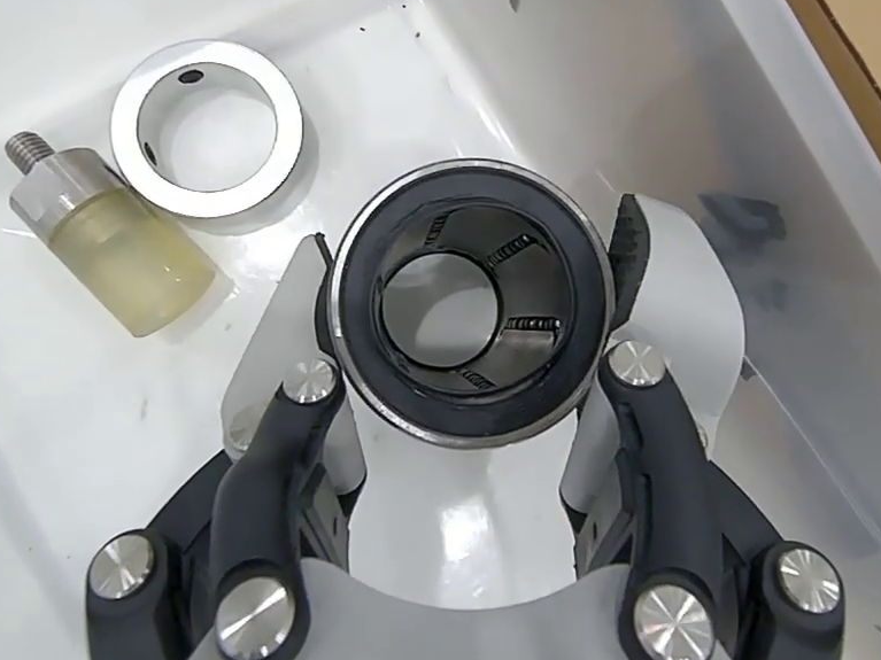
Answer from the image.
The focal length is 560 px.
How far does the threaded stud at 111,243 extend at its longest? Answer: 67 mm
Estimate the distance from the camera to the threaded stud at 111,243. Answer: 137 mm
